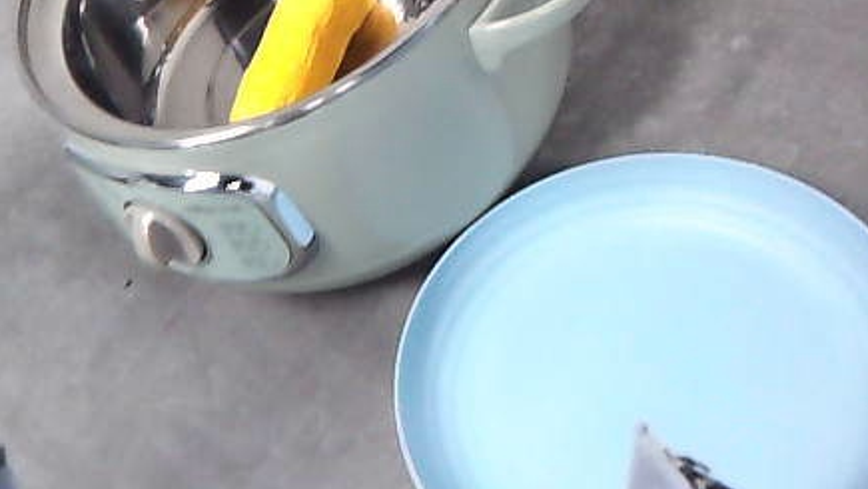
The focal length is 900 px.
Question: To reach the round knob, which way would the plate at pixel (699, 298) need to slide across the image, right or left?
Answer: left

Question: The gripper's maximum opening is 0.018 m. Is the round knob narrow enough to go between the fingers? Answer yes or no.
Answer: No.

